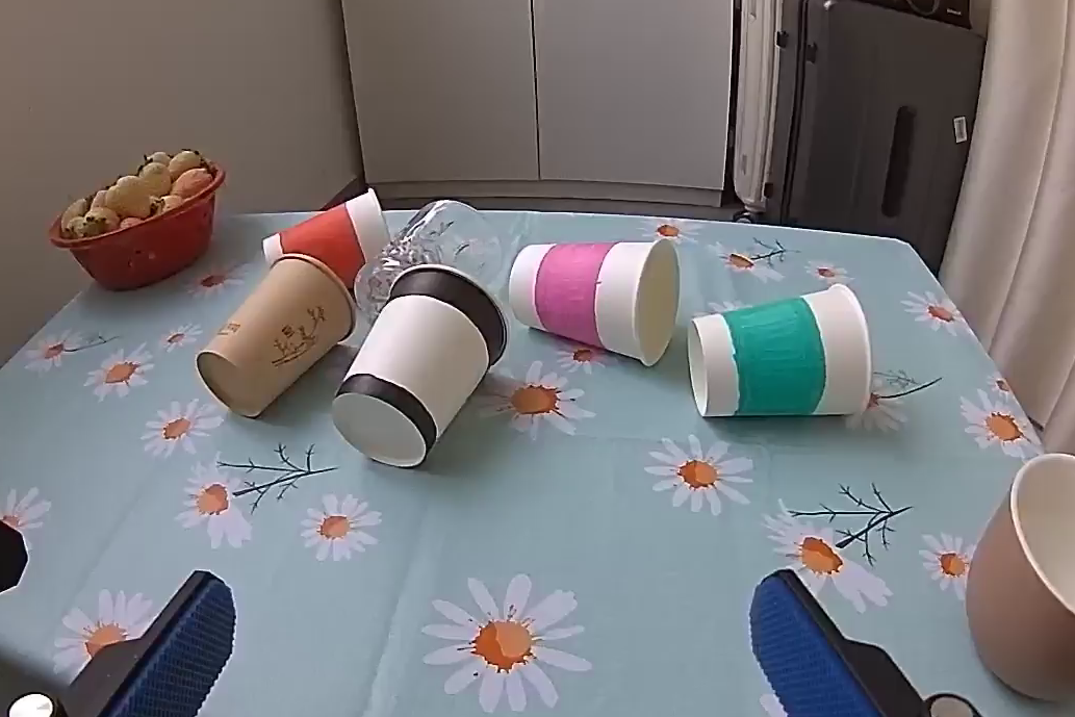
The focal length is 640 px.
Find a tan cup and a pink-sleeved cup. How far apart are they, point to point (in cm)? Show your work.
Tan cup: pixel (300, 310), depth ≈ 36.6 cm
Pink-sleeved cup: pixel (612, 296), depth ≈ 35.1 cm
Offset across the image ≈ 18.1 cm
Depth offset = 36.6 − 35.1 = 1.5 cm
Straight-line distance = √(offset across the image² + depth offset²) = √(18.1² + 1.5²) = 18.2 cm
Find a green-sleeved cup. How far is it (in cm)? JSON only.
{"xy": [792, 357], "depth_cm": 29.8}
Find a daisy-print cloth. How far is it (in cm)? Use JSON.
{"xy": [491, 672], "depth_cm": 23.7}
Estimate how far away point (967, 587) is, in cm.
21.8
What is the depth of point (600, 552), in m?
0.280
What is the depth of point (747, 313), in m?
0.316
